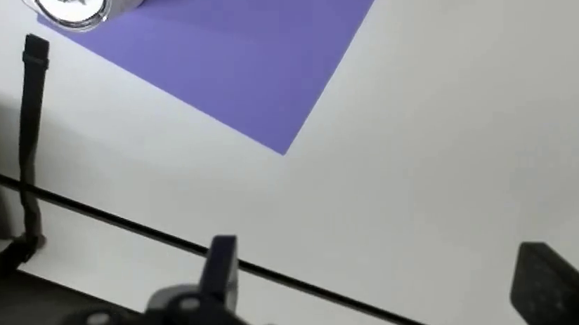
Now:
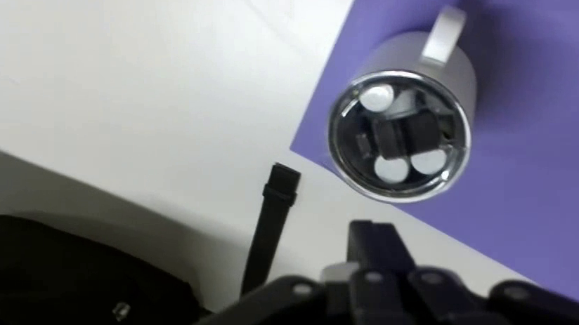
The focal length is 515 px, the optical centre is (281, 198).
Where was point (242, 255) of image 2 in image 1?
[16, 116]
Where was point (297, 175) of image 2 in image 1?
[46, 43]
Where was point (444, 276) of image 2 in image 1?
on the gripper
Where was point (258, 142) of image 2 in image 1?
[13, 15]
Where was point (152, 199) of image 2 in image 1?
out of view
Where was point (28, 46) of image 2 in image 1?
out of view
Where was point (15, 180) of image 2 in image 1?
out of view
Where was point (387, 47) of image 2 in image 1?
out of view
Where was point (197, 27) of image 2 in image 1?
out of view
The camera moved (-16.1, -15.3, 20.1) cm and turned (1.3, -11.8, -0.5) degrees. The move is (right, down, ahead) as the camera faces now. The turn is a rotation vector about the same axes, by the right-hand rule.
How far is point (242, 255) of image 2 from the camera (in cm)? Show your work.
In image 1: (16, 116)
Lens distortion: small
Corrected for the turn = (16, 116) rotated by (-1.3, 11.8, 0.5) degrees = (140, 132)
Parallax in y = 132 - 255 = -123 px
Pixels from centre = 132 - 198 = -66 px
Depth = (focal length · move down - pixels from centre · move ahead) / parallax = (515 · (-15.3) - (-66) · 20.1) / (-123) = (-7879.5 - (-1326.6)) / (-123) = -6552.9 / (-123) = 53.3 cm
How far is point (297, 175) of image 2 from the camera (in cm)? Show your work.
In image 1: (46, 43)
Lens distortion: small
Corrected for the turn = (46, 43) rotated by (-1.3, 11.8, 0.5) degrees = (167, 64)
Parallax in x = 167 - 297 = -130 px
Pixels from centre = 167 - 281 = -114 px
Depth = (focal length · move right - pixels from centre · move ahead) / parallax = (515 · (-16.1) - (-114) · 20.1) / (-130) = (-8291.5 - (-2291.4)) / (-130) = -6000.1 / (-130) = 46.2 cm
